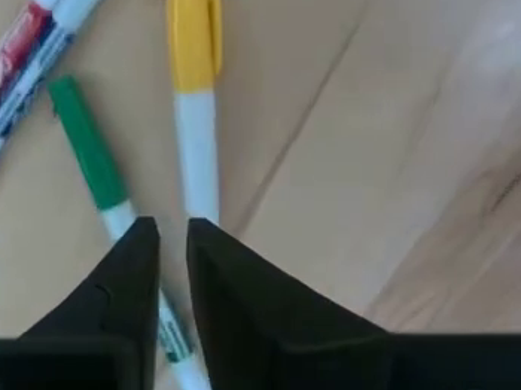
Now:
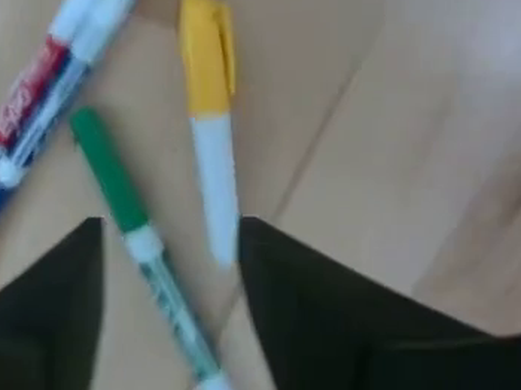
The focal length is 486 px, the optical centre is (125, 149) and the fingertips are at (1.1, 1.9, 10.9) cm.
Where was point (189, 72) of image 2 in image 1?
[174, 45]
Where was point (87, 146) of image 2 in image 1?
[66, 118]
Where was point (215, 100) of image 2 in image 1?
[199, 76]
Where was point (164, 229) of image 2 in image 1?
[142, 207]
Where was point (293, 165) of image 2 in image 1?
[276, 148]
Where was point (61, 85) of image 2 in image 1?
[42, 53]
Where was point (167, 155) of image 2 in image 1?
[148, 131]
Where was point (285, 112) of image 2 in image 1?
[270, 92]
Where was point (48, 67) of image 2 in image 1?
[30, 34]
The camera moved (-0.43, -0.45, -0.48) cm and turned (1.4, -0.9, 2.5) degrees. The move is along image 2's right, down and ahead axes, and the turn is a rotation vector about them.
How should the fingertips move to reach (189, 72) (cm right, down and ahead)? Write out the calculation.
In image 1: (174, 45)
Lens distortion: small
With the camera's turn undone = (174, 45) rotated by (-1.4, 0.9, -2.5) degrees = (177, 55)
Parallax in y = 55 − 72 = -17 px
Pixels from centre = 55 − 149 = -94 px
Depth = (focal length × move down − pixels from centre × move ahead) ÷ parallax = (486 × (-0.45) − (-94) × (-0.48)) ÷ (-17) = (-218.7 − 45.12) ÷ (-17) = -263.82 ÷ (-17) = 15.5 cm
Right of the camera = (x − centre x) × depth ÷ focal length = (189 − 125) × 15.5 ÷ 486 = 2.0 cm
Down from the camera = (y − centre y) × depth ÷ focal length = (72 − 149) × 15.5 ÷ 486 = -2.5 cm
From the fingertips = (right, down, depth) − fingertips = (2.0, -2.5, 15.5) − (1.1, 1.9, 10.9) = (0.9, -4.4, 4.6) cm
Would the fingertips close on that exact spot? no
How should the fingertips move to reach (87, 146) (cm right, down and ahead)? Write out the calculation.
In image 1: (66, 118)
Lens distortion: small
With the camera's turn undone = (66, 118) rotated by (-1.4, 0.9, -2.5) degrees = (73, 132)
Parallax in x = 73 − 87 = -14 px
Pixels from centre = 73 − 125 = -52 px
Depth = (focal length × move right − pixels from centre × move ahead) ÷ parallax = (486 × (-0.43) − (-52) × (-0.48)) ÷ (-14) = (-208.98 − 24.96) ÷ (-14) = -233.94 ÷ (-14) = 16.7 cm
Right of the camera = (x − centre x) × depth ÷ focal length = (87 − 125) × 16.7 ÷ 486 = -1.3 cm
Down from the camera = (y − centre y) × depth ÷ focal length = (146 − 149) × 16.7 ÷ 486 = -0.1 cm
From the fingertips = (right, down, depth) − fingertips = (-1.3, -0.1, 16.7) − (1.1, 1.9, 10.9) = (-2.4, -2.0, 5.8) cm
Would the fingertips close on that exact spot? no
